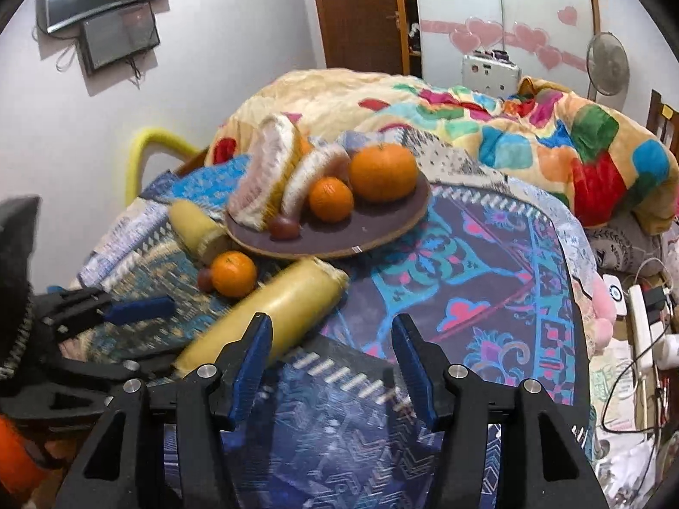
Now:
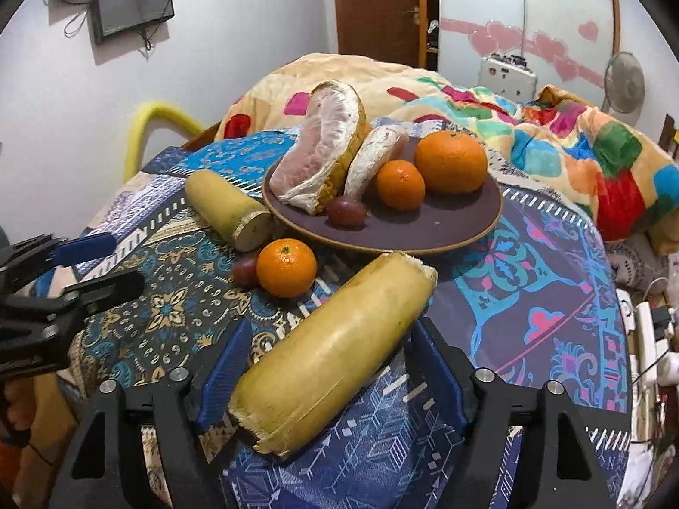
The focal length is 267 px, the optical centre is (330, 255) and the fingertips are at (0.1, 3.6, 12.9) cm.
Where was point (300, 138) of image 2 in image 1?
[249, 168]
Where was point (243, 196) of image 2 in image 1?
[208, 220]
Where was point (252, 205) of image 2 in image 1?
[212, 228]
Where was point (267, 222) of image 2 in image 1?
[226, 240]
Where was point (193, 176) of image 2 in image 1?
[174, 205]
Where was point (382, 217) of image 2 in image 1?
[318, 228]
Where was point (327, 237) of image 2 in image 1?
[261, 249]
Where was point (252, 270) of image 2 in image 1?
[209, 278]
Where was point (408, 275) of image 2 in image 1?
[314, 277]
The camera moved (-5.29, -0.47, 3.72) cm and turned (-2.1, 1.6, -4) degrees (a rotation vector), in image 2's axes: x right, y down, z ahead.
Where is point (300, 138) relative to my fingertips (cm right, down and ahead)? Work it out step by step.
Match in image 1: (249, 168)
Lens distortion: too large to triangulate
Depth by eye ≈ 18.8 cm
Right of the camera ≈ -2.2 cm
Down from the camera ≈ -8.9 cm
From the fingertips = (right, down, depth) - fingertips = (-2.2, -8.9, 18.8) - (0.1, 3.6, 12.9) = (-2.3, -12.5, 5.9) cm
Between the fingers? no
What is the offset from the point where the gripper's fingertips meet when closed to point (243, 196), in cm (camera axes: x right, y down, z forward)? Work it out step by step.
Match in image 1: (208, 220)
Lens distortion: too large to triangulate
Depth by eye ≈ 17.8 cm
Right of the camera ≈ -6.1 cm
Down from the camera ≈ -4.2 cm
From the fingertips = (right, down, depth) - fingertips = (-6.1, -4.2, 17.8) - (0.1, 3.6, 12.9) = (-6.2, -7.8, 4.9) cm
Between the fingers? no
